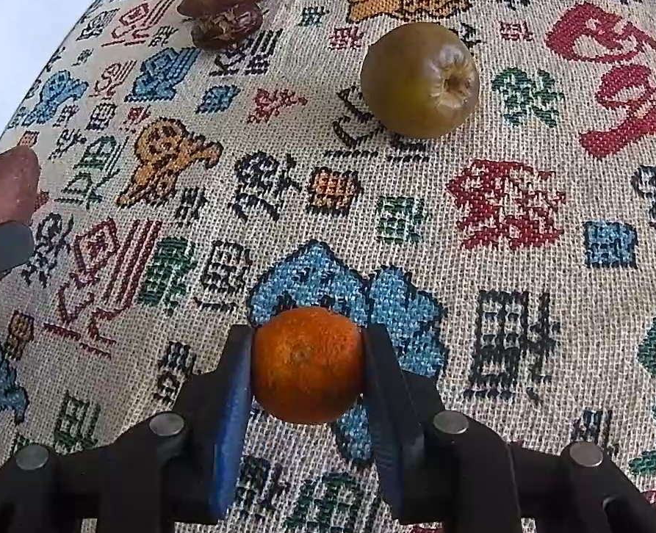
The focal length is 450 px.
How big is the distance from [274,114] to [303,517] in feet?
0.581

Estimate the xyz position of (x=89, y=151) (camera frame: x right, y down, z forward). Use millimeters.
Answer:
(-139, -65, 233)

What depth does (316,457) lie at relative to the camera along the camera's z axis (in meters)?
0.139

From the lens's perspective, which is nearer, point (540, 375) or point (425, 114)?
point (540, 375)

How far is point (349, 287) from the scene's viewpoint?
0.164m

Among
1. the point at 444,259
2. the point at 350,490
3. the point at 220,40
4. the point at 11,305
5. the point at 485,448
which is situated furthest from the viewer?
the point at 220,40

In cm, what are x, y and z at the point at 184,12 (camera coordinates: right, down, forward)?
(-9.6, -17.0, 25.8)

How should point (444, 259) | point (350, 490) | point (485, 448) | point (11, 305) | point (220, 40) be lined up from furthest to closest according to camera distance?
1. point (220, 40)
2. point (11, 305)
3. point (444, 259)
4. point (350, 490)
5. point (485, 448)

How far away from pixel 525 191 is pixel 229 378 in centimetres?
13.7

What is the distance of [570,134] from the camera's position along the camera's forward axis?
0.565 feet

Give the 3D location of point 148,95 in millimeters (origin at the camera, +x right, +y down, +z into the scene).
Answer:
(-108, -101, 243)

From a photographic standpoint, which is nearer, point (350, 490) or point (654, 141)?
point (350, 490)

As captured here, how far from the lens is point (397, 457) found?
0.245ft

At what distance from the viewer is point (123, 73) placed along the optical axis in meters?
0.263

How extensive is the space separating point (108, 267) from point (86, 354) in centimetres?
4.2

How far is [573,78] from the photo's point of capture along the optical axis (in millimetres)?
183

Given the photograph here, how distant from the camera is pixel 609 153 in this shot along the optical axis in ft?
0.540

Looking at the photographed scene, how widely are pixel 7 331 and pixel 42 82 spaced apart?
0.217m

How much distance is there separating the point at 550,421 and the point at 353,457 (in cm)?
6.5

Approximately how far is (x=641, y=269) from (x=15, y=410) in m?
0.273

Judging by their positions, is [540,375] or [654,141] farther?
[654,141]

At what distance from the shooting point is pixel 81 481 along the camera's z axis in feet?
0.215

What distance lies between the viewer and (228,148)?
20.4 centimetres
